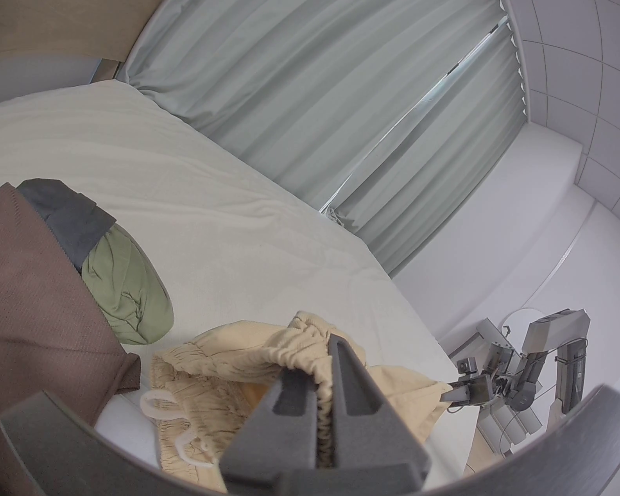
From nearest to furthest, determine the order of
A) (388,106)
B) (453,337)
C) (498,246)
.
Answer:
(388,106) → (498,246) → (453,337)

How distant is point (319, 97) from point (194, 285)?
1.08 meters

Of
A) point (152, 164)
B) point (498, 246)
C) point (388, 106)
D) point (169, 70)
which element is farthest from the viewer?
point (498, 246)

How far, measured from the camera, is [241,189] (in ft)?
2.27

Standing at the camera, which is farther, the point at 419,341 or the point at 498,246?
the point at 498,246

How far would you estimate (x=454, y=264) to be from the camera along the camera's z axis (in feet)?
6.16

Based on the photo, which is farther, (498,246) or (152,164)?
(498,246)

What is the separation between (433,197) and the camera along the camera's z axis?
1.66 metres

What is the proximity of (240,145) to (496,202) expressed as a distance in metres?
2.49

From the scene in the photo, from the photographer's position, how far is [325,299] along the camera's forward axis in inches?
21.57

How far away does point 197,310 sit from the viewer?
0.27 metres

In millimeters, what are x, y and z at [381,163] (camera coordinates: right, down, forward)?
(495, -586, 1283)

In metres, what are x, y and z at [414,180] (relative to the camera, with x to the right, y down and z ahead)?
(0.866, -0.554, 1.503)

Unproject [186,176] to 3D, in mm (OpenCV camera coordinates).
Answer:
(-340, -190, 484)

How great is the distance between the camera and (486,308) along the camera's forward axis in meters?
1.71

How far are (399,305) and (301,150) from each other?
1.03m

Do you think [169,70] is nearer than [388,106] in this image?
Yes

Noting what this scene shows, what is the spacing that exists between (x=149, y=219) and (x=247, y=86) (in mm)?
881

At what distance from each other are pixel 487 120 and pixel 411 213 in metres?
1.19

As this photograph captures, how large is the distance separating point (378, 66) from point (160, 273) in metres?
1.36

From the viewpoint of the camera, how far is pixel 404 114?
1090 millimetres

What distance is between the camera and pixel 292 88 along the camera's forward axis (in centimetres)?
84.9

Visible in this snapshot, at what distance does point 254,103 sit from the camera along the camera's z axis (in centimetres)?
86.2
